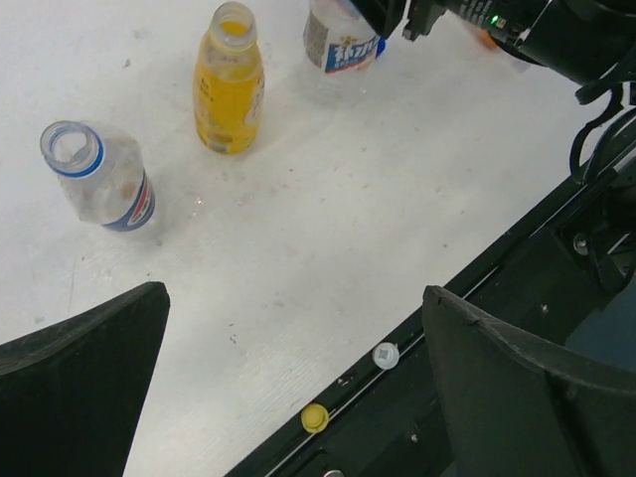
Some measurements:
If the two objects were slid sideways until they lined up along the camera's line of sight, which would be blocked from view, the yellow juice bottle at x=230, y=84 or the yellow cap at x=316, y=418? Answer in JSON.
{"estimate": "the yellow cap"}
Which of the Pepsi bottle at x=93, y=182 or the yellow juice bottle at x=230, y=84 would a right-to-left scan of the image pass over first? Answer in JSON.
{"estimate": "the yellow juice bottle"}
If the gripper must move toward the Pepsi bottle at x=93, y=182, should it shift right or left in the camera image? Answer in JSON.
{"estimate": "left"}
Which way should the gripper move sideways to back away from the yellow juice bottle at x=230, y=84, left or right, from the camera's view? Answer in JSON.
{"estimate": "right"}
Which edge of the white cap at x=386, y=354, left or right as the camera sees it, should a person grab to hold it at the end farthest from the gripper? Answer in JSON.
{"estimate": "right"}
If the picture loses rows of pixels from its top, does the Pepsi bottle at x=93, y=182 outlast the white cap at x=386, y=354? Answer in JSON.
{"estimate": "no"}
